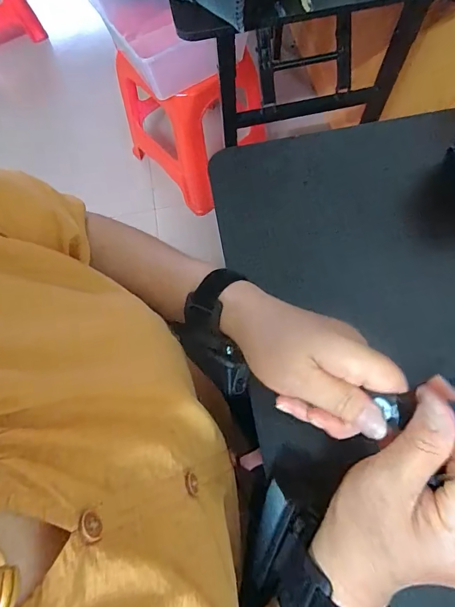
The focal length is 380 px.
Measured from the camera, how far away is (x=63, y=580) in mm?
194

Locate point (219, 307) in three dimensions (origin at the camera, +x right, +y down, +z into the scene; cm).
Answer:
(-0.7, -0.3, 31.3)

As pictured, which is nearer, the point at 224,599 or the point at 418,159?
the point at 224,599

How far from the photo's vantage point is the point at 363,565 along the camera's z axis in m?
0.26

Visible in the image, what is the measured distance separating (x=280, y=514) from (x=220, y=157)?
14.60 inches

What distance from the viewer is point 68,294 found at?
25.7 cm

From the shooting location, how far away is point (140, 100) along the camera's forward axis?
109.2 cm

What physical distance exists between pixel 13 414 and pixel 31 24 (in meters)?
1.82

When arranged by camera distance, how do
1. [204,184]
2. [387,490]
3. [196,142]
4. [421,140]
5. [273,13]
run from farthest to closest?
[204,184] > [196,142] > [273,13] > [421,140] > [387,490]

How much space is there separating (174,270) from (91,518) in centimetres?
20.2

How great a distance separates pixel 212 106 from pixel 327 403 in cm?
85.8

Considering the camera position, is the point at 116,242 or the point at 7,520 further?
the point at 116,242

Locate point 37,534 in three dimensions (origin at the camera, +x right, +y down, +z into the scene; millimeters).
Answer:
(-84, 96, 197)

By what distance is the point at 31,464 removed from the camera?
19.7 centimetres

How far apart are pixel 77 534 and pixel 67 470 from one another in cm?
2.6

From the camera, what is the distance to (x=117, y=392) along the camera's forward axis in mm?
236

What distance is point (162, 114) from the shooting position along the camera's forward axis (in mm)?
1155

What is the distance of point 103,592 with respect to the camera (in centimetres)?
20.4

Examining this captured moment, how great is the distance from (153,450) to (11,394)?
9.6 cm

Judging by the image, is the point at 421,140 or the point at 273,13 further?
the point at 273,13

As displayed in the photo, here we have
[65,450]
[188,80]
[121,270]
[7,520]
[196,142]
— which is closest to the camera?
[7,520]

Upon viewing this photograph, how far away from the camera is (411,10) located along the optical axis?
0.56m

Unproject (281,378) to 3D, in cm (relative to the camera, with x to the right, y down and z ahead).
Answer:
(3.6, 4.5, 28.0)
